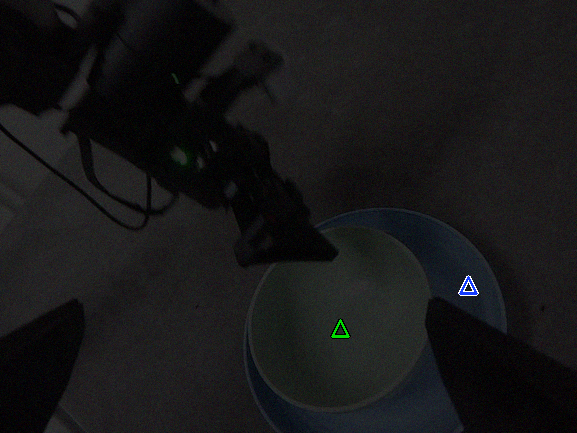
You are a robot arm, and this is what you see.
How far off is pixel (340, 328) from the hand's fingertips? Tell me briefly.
Estimated at 26.4 centimeters.
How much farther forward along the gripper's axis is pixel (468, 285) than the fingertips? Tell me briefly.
Approx. 19.0 centimeters.
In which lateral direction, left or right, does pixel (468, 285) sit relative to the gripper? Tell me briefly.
Right, that's it.
